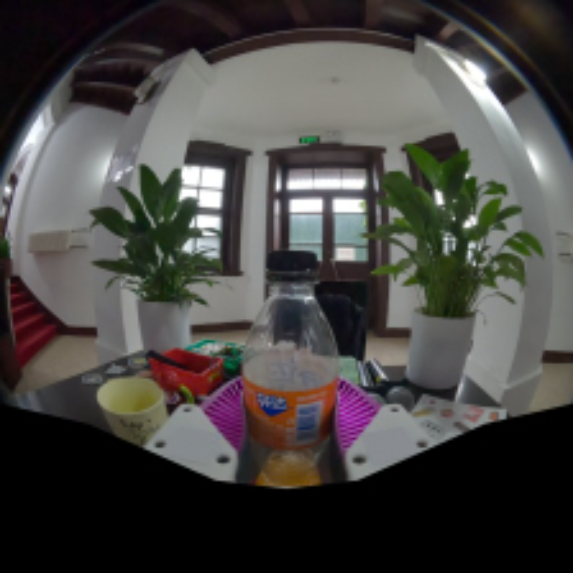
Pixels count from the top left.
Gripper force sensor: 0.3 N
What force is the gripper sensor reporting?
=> 0.3 N
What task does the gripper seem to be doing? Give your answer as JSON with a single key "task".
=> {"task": "grasping or moving a plastic bottle on a cluttered table"}
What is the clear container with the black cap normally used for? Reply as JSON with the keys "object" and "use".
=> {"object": "plastic bottle", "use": "holding a drink"}
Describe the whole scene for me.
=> A gripper is close to a plastic bottle with an orange label, above a dark table that also holds a yellow cup, a red basket and a purple basket. Behind the table are two leafy green plants in white pots. The room has white walls, dark wooden window and door frames, and red stairs on the left.
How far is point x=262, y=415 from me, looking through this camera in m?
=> Approx. 0.10 m.
